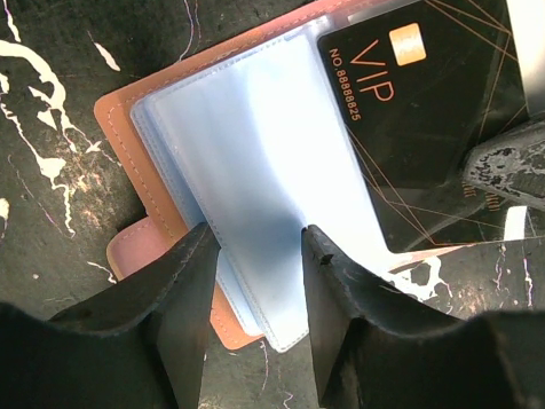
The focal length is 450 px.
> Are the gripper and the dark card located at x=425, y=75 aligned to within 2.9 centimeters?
nope
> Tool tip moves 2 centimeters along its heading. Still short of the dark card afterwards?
yep
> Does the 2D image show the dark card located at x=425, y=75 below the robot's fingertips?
nope
